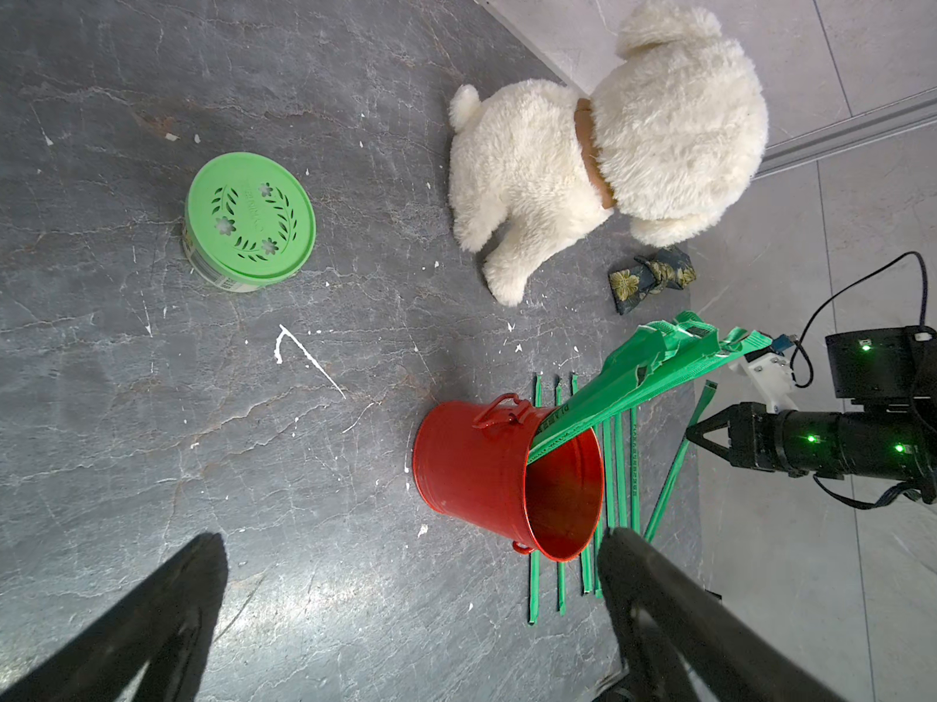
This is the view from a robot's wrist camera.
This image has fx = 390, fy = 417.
### If a spotlight sweeping sideways lit the green-lidded jar first and then the fluffy white plush dog, which way was it moving, left or right?
right

### Suppose the picture is mirrored top-to-bottom. Is the fluffy white plush dog then to the left or right of the green-lidded jar?
right

